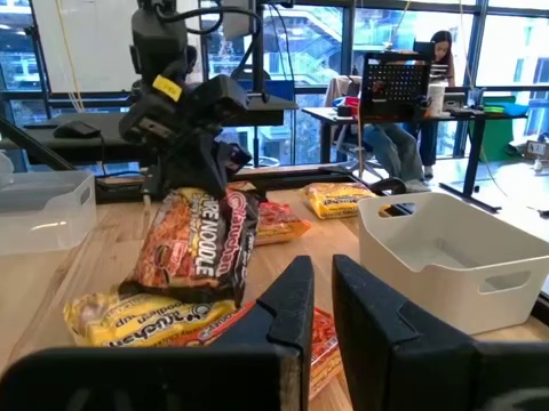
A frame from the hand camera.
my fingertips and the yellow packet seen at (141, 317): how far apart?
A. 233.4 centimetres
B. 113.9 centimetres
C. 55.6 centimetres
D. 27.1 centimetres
D
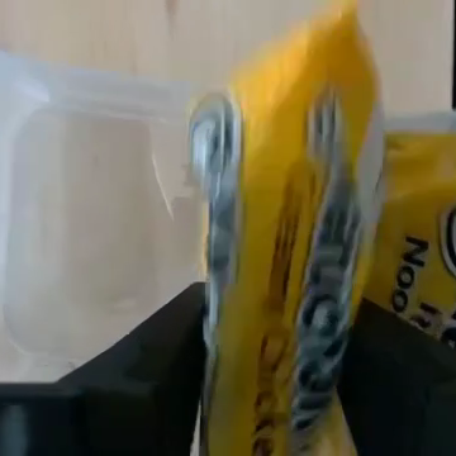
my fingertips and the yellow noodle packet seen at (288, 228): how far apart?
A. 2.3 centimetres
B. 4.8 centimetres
B
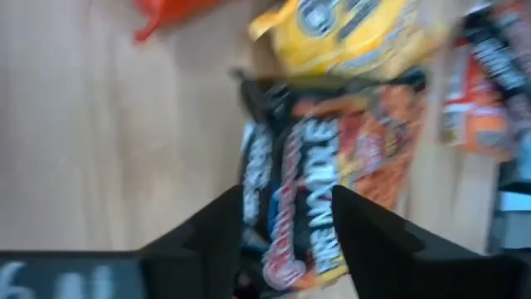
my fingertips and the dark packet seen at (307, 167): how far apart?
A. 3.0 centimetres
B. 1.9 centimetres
B
